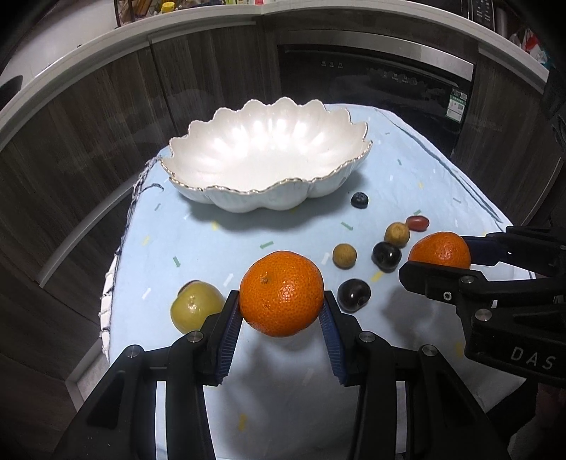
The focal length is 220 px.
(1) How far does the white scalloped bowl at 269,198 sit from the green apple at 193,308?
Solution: About 117 millimeters apart.
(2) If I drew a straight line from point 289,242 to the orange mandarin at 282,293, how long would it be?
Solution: approx 132 millimeters
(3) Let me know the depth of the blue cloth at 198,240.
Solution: 240 millimeters from the camera.
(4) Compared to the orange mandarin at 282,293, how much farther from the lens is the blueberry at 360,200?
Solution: 146 millimeters.
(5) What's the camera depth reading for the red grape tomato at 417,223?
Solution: Maybe 215 millimeters.
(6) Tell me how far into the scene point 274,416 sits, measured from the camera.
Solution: 127 millimeters from the camera.
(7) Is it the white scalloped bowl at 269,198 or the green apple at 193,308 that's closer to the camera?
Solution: Looks like the green apple.
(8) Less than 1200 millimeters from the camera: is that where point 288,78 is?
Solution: yep
